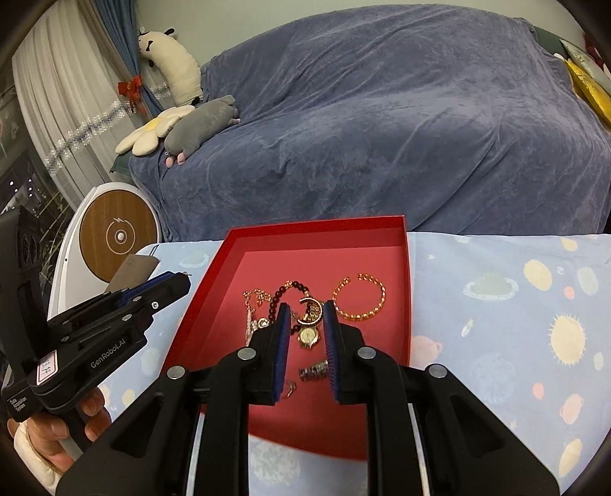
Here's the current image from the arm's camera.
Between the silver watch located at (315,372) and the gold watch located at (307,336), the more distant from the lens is the gold watch.
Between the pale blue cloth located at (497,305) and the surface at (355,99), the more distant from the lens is the surface at (355,99).
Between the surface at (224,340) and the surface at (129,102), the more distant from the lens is the surface at (129,102).
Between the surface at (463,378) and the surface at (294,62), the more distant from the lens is the surface at (294,62).
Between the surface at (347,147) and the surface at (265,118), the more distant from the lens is the surface at (265,118).
